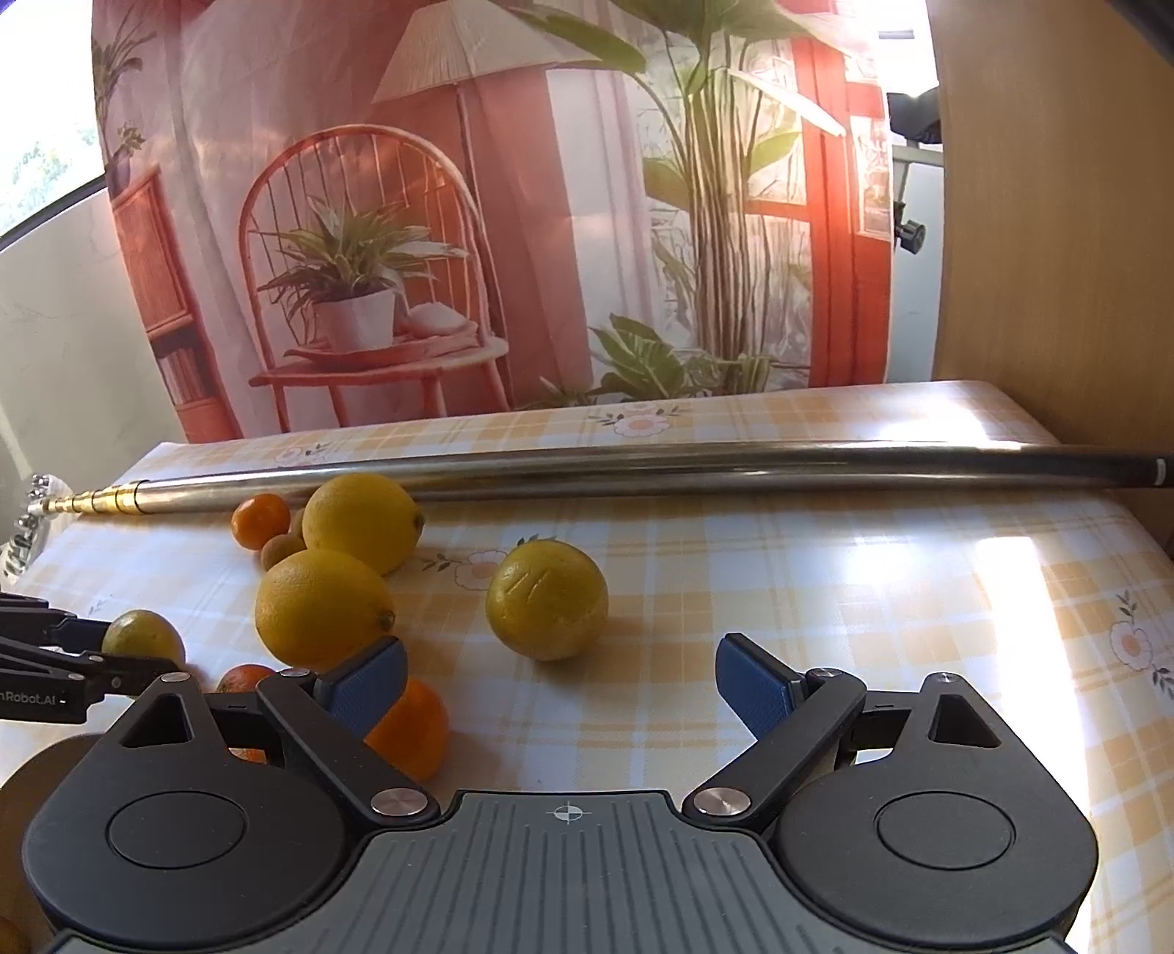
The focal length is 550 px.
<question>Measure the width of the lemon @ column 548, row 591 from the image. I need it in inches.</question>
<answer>1.8 in</answer>
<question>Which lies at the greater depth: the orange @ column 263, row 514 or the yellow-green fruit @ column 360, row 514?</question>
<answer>the orange</answer>
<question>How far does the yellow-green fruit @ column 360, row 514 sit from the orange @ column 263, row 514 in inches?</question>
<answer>3.9 in</answer>
